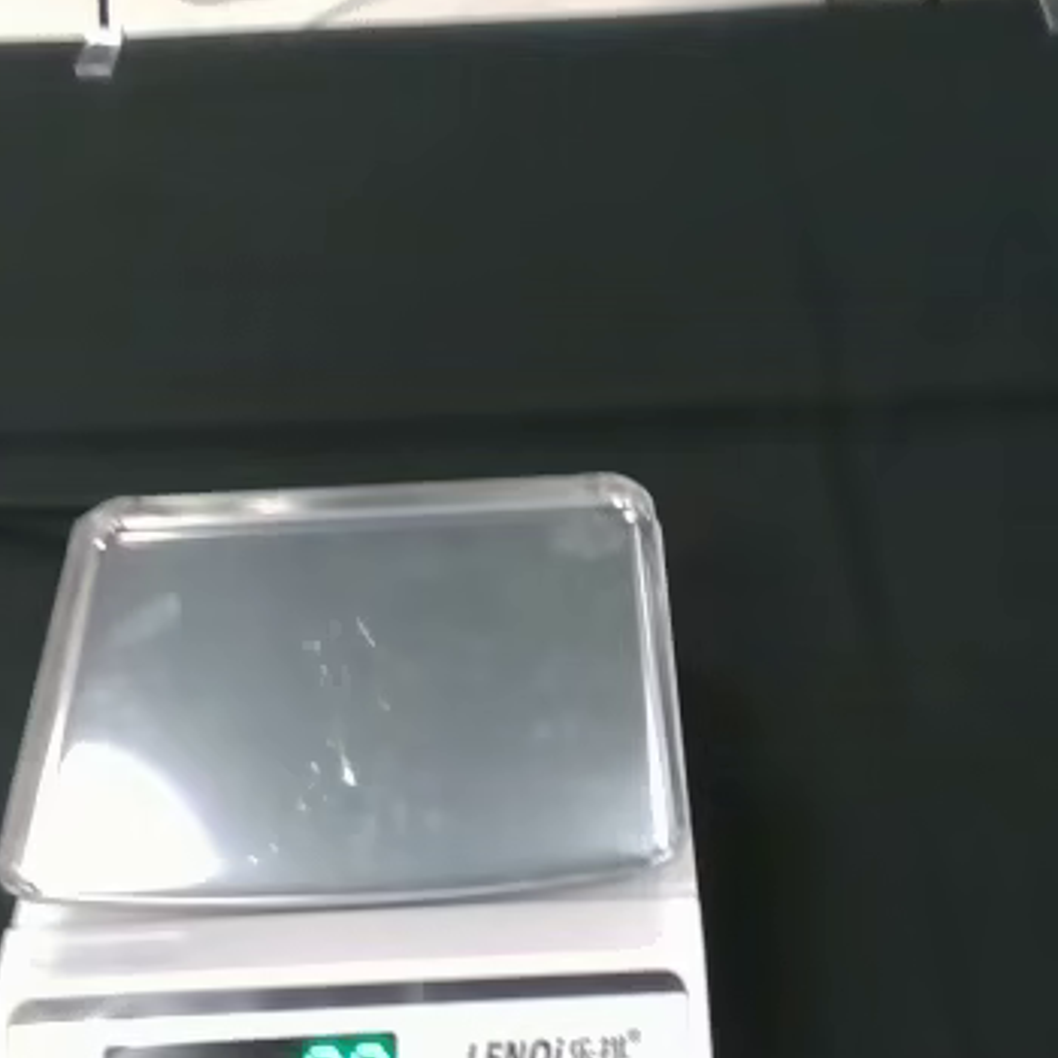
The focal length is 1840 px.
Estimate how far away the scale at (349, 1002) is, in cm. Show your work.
Actual span ≈ 18.0 cm
Edges: (18, 899), (692, 869)
Span in the image = √((692 − 18)² + (899 − 869)²) = 675 px
Depth = focal length × actual span / span in the image = 1840 × 18.0 / 675 = 49.1 cm
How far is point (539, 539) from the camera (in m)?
0.578
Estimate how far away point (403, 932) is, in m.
0.490
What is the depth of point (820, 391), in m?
0.741
